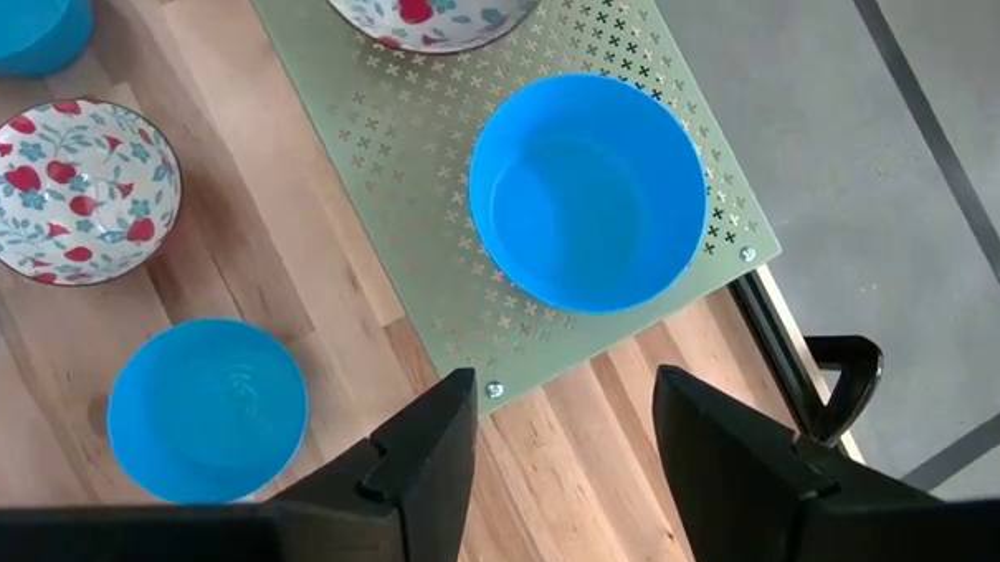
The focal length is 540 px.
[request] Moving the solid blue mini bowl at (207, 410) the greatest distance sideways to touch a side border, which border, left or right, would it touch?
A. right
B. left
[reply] A
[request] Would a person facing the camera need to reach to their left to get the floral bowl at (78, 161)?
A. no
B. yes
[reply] A
